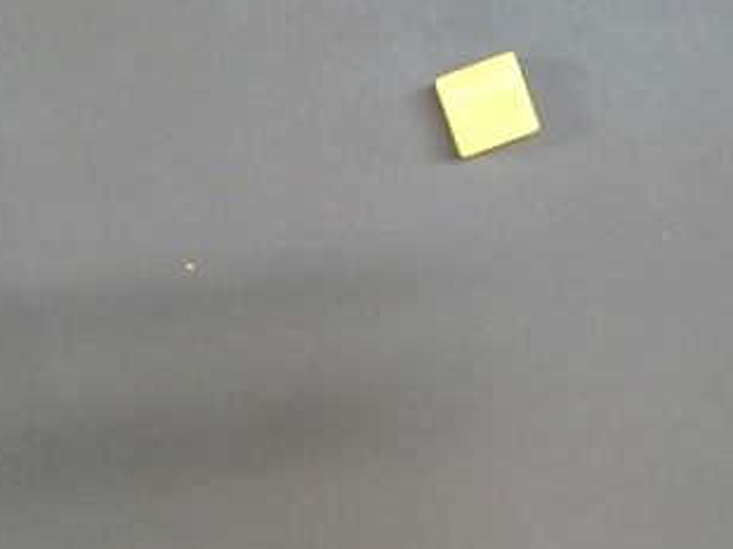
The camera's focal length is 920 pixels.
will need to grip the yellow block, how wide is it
51 millimetres
